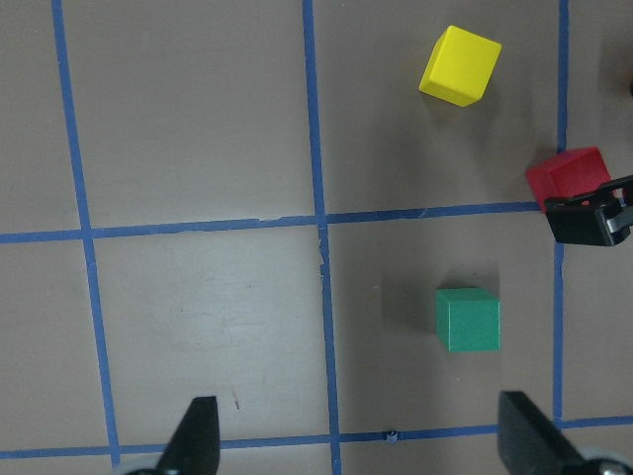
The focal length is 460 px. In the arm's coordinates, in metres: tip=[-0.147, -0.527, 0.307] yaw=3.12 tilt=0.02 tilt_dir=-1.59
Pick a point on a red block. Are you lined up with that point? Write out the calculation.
Red block: at (575, 172)
Going straight down, the gripper lands at: (333, 267)
Gap right in the picture ≈ 0.216 m
Gap up in the picture ≈ 0.089 m
Picture right, in the arm's axes = (cos(yaw), sin(yaw)) = (cos(3.12), sin(3.12)) = (-1.000, 0.022)
Picture up, in the arm's axes = (-sin(yaw), cos(yaw)) = (-0.022, -1.000)
Move = gap right × picture right + gap up × picture up = 0.216 × (-1.000, 0.022) + 0.089 × (-0.022, -1.000) = (-0.218, -0.084) m
Target = tip + move = (-0.147, -0.527) + (-0.218, -0.084) = (-0.365, -0.611) m
Length of the move = √((-0.218)² + (-0.084)²) = 0.234 m
Lined up (within 0.02 m)? 0.234 ≥ 0.02, so no
